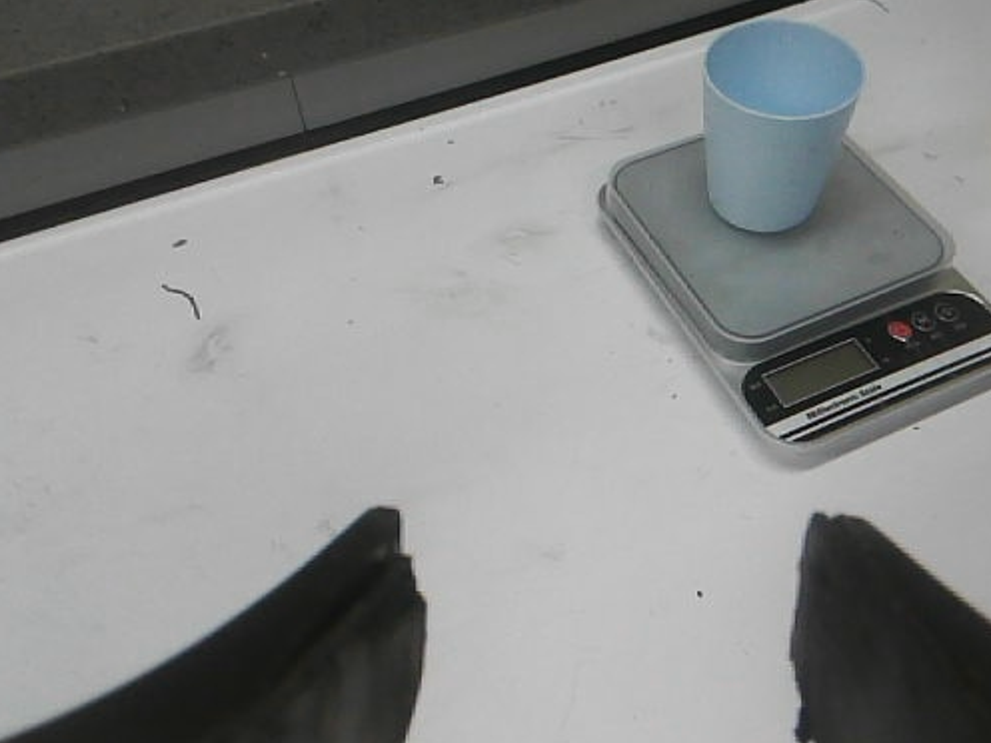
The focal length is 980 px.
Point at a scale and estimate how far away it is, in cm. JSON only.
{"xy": [842, 328], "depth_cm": 48.1}
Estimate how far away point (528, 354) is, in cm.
49.9
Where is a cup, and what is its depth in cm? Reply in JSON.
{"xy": [780, 78], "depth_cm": 48.9}
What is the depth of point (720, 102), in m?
0.441
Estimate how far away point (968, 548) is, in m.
0.432
